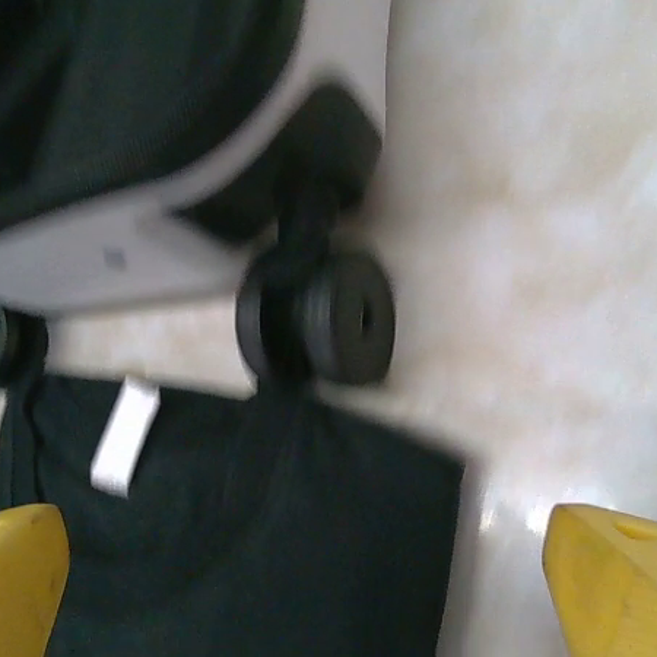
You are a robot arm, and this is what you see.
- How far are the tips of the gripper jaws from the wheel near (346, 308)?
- It measures 120 millimetres.
